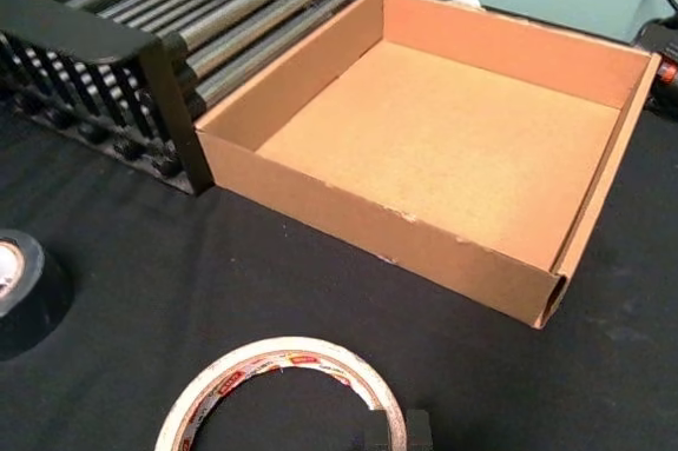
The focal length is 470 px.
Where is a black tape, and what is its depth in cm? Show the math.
Position in the image: (35, 286)
Edge pixels: (36, 240), (36, 344)
Span in the image = 344 - 240 = 104 px
Physical span: about 4.8 cm
Distance from the camera = focal length * physical span / span in the image = 470 * 4.8 / 104 = 21.7 cm
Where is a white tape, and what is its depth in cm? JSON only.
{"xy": [261, 357], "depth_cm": 19.3}
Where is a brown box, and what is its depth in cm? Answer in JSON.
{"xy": [449, 138], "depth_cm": 29.3}
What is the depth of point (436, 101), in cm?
31.6
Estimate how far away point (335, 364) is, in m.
0.191
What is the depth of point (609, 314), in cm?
21.6
